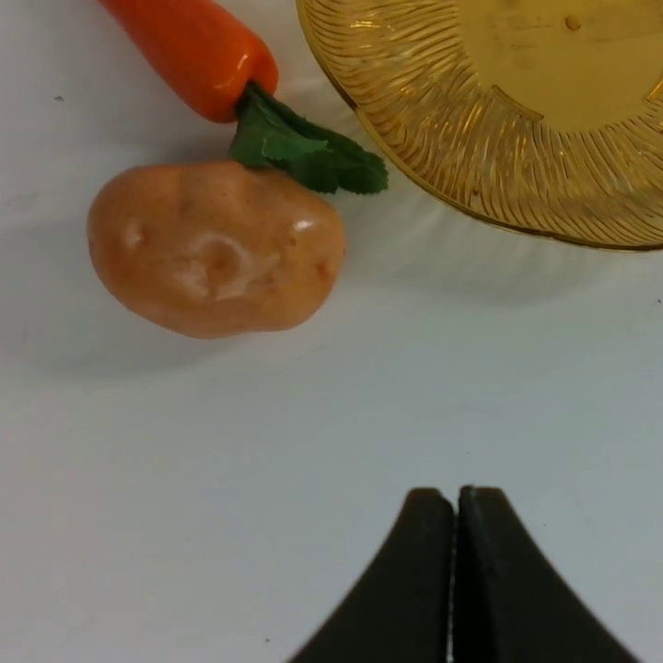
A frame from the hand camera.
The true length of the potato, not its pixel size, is 9.0 cm.
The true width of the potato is 6.3 cm.
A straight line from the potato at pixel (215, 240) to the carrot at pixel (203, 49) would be 9.4 cm long.
